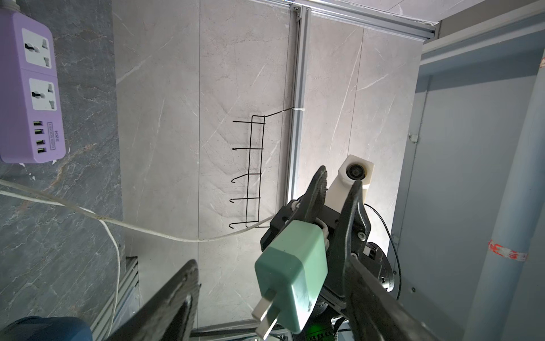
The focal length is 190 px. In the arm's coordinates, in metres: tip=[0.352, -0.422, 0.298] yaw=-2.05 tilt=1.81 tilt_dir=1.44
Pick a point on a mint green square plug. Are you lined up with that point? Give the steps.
Mint green square plug: at (291, 265)
Where the gripper would land if it went straight down: (272, 271)
Offset right in the image ≈ -0.003 m
Offset up in the image ≈ 0.001 m
Image right, in the arm's axes = (cos(yaw), sin(yaw)) = (cos(-2.05), sin(-2.05)) = (-0.461, -0.887)
Image up, in the arm's axes = (-sin(yaw), cos(yaw)) = (0.887, -0.461)
Move = offset right × image right + offset up × image up = -0.003 × (-0.461, -0.887) + 0.001 × (0.887, -0.461) = (0.002, 0.002) m
Goal = tip + move = (0.352, -0.422) + (0.002, 0.002) = (0.354, -0.420) m
Distance to move = √(0.002² + 0.002²) = 0.003 m
Lined up (within 0.02 m)? 0.003 < 0.02, so yes
